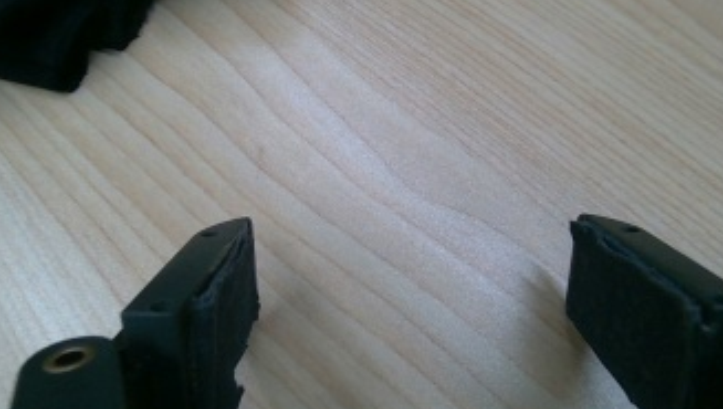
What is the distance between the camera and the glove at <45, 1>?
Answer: 0.136 meters
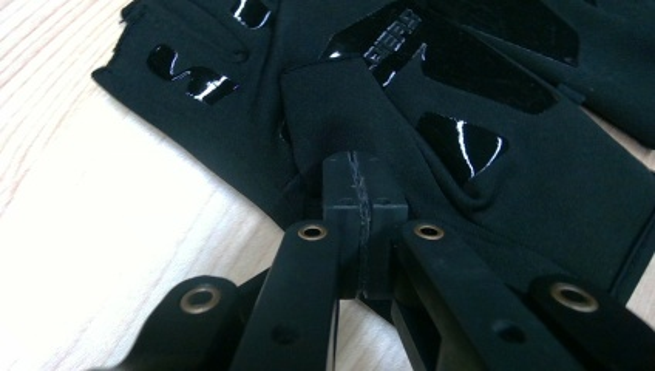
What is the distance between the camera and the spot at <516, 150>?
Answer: 0.128 meters
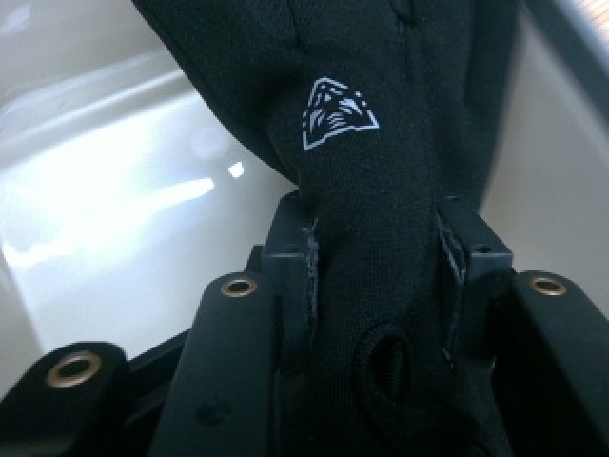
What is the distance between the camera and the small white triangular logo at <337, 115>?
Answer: 0.094 meters
